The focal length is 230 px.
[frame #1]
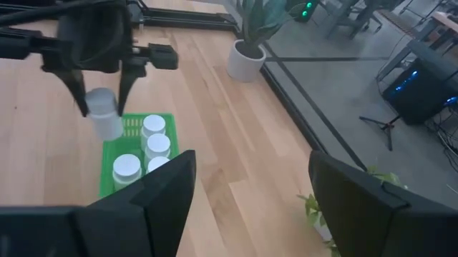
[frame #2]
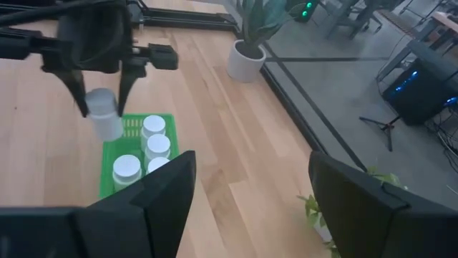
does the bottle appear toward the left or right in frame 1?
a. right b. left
b

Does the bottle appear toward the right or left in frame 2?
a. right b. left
b

